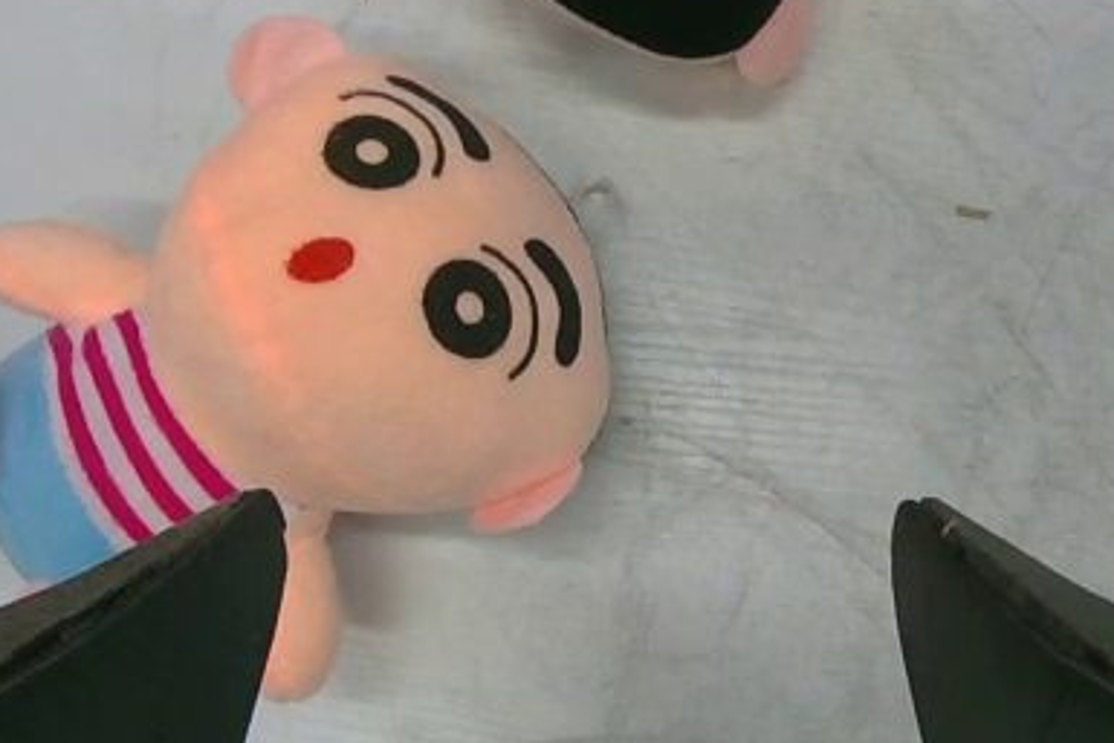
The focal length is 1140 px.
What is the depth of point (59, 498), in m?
0.273
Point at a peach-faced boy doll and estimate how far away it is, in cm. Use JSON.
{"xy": [392, 305], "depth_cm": 24.7}
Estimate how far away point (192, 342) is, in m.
0.257
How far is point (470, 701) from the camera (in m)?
0.334
